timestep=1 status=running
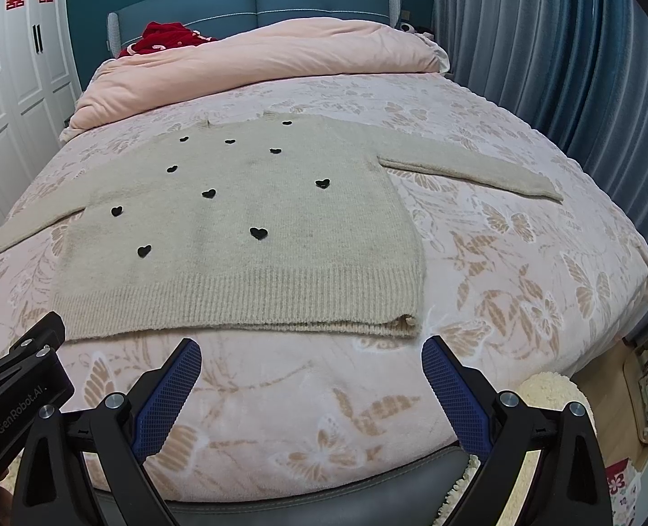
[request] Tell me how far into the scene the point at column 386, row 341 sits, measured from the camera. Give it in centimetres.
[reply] 24.1 centimetres.
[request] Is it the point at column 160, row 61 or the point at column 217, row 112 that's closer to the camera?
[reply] The point at column 217, row 112.
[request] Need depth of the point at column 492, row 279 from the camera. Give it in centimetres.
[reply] 28.6 centimetres.
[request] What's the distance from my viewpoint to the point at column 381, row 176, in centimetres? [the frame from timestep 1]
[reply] 39.7 centimetres.
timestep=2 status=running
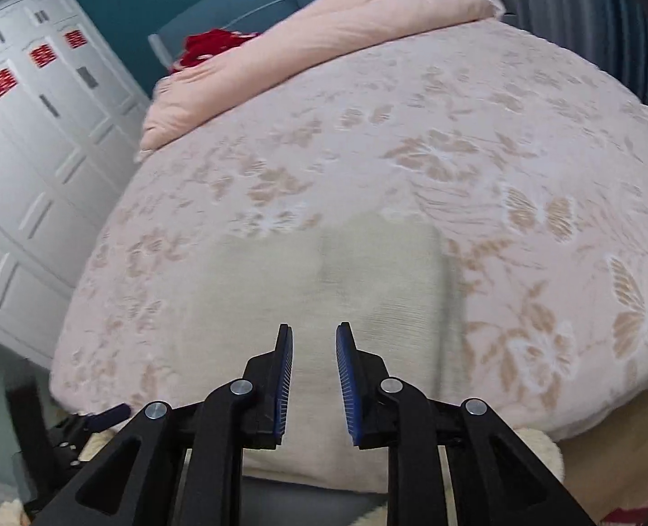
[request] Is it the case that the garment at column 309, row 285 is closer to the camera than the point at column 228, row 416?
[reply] No.
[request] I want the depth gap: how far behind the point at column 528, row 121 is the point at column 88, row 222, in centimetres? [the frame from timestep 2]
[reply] 82.2 centimetres.
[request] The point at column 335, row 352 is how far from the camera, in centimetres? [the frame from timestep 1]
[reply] 23.4 centimetres.
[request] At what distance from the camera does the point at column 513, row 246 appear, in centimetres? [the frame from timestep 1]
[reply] 32.9 centimetres.
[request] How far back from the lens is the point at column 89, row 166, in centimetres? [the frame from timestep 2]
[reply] 118.8 centimetres.
